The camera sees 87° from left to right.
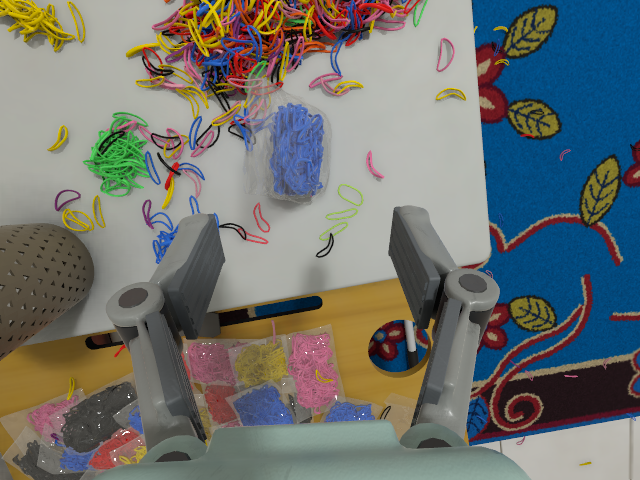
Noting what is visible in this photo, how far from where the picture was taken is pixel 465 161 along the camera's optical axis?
0.945 feet

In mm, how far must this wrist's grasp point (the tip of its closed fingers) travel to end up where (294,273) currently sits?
171

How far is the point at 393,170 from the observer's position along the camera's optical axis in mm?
288

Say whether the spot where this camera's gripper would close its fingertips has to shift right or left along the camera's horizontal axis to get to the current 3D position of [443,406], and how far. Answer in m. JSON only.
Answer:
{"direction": "right", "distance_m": 0.033}

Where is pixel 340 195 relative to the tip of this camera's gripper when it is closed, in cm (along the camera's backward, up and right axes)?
(-15.2, 4.1, 2.3)

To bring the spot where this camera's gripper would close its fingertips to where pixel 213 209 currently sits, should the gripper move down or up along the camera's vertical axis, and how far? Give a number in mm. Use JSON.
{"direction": "up", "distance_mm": 29}

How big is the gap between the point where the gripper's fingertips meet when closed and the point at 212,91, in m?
0.19

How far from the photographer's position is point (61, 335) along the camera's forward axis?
1.015ft

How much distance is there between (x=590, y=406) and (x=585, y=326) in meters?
0.20

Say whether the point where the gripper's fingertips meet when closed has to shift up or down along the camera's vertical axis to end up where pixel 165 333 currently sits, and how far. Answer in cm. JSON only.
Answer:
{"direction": "down", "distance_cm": 2.2}

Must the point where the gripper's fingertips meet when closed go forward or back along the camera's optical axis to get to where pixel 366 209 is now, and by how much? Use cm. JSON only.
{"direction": "forward", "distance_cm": 15.8}

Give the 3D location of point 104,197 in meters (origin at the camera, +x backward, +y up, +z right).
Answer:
(-0.285, 0.036, -0.183)

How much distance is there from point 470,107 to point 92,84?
0.31m

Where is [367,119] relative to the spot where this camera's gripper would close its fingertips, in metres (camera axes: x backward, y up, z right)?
(-0.143, 0.103, 0.045)

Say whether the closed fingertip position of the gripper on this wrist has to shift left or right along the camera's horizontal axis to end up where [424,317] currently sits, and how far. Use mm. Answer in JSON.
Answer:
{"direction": "right", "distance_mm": 40}

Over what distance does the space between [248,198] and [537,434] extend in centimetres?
86.9

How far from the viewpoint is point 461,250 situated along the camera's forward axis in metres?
0.30

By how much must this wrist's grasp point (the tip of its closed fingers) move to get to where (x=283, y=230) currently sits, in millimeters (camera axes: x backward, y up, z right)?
(-159, 11, -27)

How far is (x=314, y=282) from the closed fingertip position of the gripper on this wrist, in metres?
0.17

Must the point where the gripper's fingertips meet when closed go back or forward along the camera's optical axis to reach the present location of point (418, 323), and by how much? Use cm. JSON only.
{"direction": "back", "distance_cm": 2.2}
